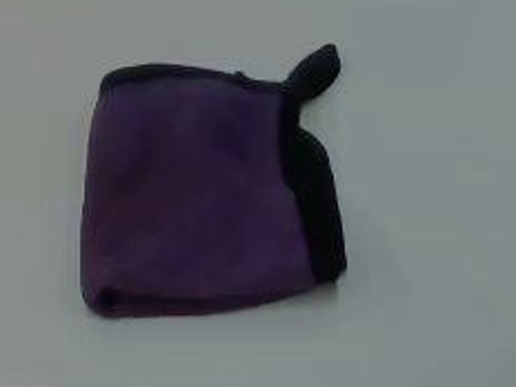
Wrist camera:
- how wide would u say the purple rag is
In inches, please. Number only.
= 4.2
